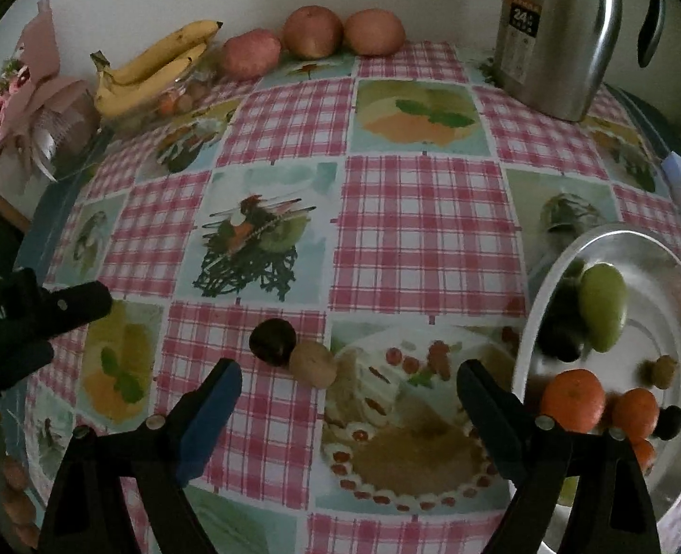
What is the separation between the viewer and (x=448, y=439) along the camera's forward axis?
13.4 cm

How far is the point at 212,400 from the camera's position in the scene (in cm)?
8.4

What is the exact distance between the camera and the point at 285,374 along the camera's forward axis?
0.534 feet

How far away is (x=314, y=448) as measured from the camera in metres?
0.144

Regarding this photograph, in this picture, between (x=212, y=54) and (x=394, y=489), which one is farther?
(x=212, y=54)

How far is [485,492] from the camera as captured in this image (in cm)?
11.7

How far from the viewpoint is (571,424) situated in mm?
98

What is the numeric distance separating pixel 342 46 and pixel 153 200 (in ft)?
0.999

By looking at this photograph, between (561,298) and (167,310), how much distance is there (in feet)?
0.889

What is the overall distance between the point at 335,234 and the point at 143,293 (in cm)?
16.7

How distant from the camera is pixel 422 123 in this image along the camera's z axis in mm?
217

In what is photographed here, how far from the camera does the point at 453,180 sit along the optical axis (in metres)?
0.193

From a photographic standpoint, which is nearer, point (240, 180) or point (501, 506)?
point (501, 506)

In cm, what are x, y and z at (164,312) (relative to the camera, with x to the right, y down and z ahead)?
(-13.5, 2.6, 19.2)

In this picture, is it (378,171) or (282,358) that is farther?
(378,171)

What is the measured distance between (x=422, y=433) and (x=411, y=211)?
139 millimetres

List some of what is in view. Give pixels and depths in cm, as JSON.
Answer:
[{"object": "small brown fruit", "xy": [313, 365], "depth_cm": 14.2}, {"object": "dark round plum", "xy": [272, 342], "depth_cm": 15.1}]

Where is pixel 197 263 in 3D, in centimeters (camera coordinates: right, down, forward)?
(-10.9, -1.0, 20.3)
